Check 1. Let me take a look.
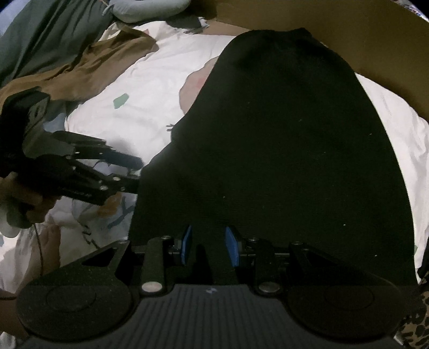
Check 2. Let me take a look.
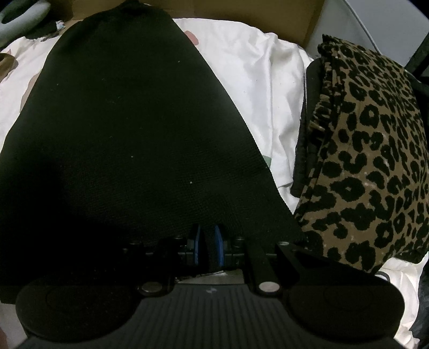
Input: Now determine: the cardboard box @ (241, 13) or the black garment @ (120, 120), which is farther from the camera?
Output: the cardboard box
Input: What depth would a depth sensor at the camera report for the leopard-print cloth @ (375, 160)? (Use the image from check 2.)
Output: ~13.0 cm
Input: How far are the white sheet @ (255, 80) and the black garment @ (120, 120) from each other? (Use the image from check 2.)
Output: ~16.3 cm
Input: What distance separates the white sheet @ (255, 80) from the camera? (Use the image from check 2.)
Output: ~21.9 cm
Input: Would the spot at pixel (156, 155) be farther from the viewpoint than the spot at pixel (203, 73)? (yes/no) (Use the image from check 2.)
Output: no
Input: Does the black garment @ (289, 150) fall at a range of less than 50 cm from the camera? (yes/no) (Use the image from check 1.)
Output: yes
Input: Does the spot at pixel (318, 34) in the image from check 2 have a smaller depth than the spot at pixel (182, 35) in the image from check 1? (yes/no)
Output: yes
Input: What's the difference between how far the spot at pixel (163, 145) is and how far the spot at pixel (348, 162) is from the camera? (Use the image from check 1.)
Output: ~10.9 cm
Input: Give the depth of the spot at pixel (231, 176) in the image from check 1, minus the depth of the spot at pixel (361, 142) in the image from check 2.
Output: 8.8 cm
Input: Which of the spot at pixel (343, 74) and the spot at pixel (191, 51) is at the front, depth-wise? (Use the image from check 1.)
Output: the spot at pixel (343, 74)
